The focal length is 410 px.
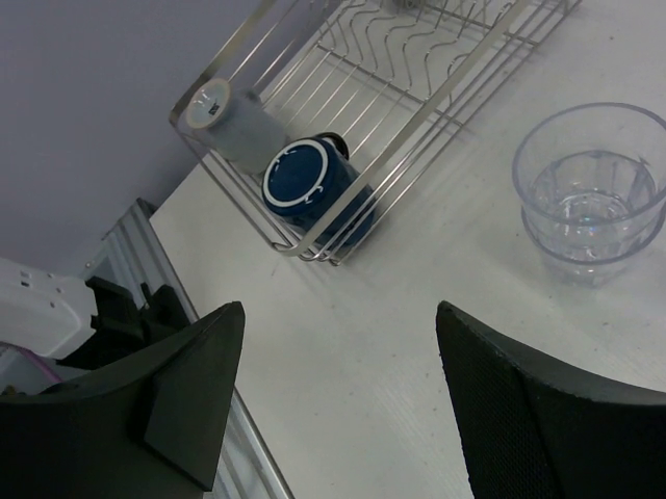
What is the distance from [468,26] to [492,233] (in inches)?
10.57

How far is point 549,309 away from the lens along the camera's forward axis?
0.34 metres

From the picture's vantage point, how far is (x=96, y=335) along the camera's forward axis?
0.38 metres

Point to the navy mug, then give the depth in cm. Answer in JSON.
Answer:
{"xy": [307, 189], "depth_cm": 36.0}

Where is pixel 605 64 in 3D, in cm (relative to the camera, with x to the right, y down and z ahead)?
(25.3, -18.3, 38.8)

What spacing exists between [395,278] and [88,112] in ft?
1.57

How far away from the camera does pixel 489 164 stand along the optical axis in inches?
16.14

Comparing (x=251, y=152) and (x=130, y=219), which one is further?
(x=130, y=219)

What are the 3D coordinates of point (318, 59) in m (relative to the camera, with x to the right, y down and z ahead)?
(-0.032, -0.283, 0.588)

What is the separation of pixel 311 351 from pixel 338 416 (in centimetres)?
7.2

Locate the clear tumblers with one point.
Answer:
(588, 192)

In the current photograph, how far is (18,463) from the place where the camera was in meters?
0.05

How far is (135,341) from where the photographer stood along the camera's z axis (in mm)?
411

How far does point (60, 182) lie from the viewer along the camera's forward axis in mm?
594

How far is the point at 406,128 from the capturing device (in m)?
0.34

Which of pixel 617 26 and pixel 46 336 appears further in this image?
pixel 617 26

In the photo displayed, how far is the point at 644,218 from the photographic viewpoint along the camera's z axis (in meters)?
0.22

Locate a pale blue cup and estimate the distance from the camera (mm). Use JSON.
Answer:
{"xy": [237, 123], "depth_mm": 464}

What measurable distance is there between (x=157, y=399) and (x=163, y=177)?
0.67 metres

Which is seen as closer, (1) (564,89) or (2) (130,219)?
(1) (564,89)
